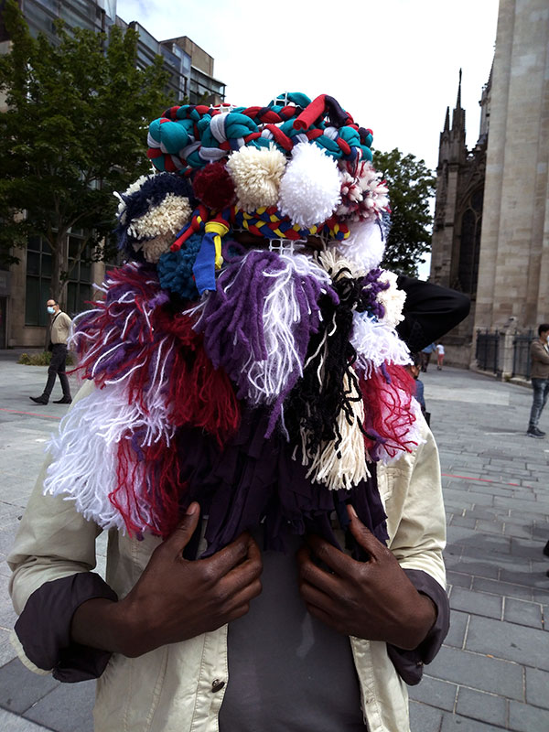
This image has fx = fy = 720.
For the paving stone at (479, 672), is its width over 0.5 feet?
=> Yes
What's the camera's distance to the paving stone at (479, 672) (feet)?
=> About 11.6 feet.
